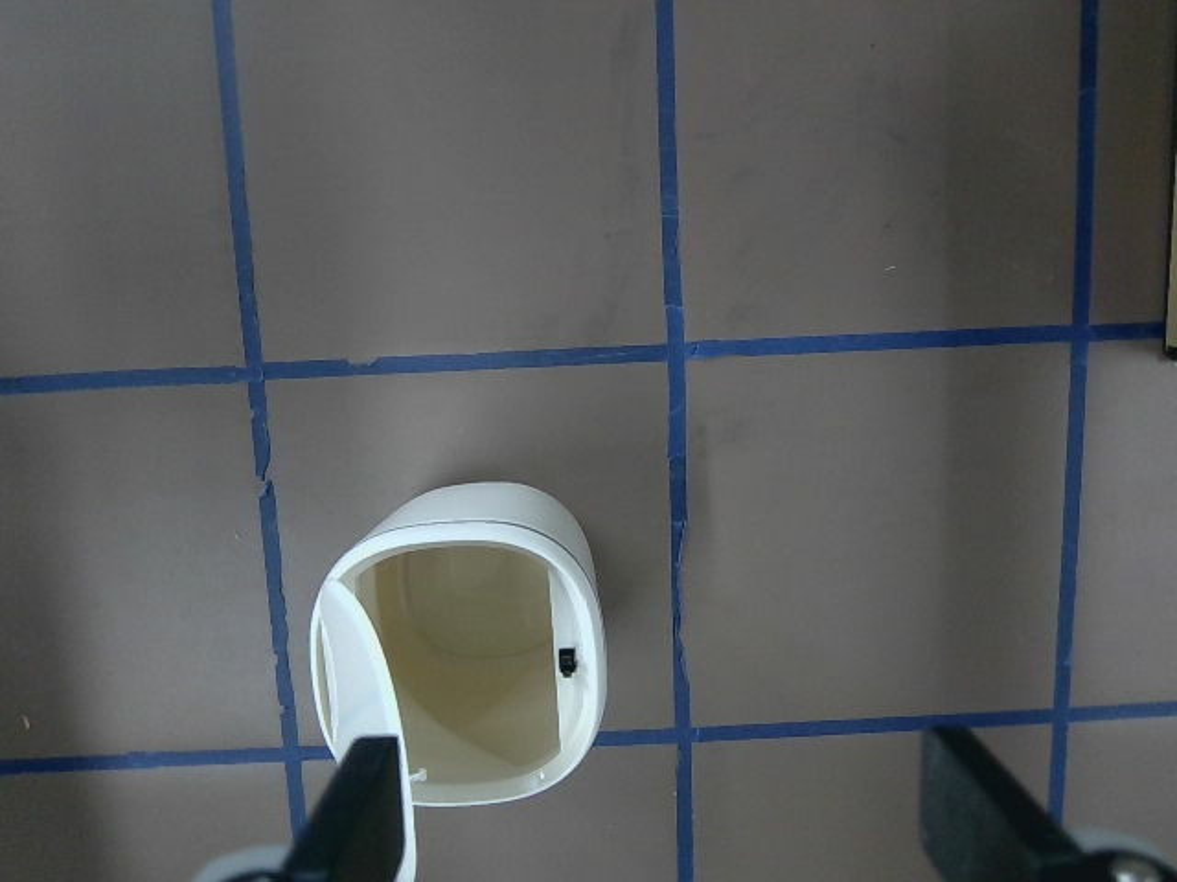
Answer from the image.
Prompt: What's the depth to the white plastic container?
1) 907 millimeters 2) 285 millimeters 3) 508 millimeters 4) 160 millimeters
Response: 3)

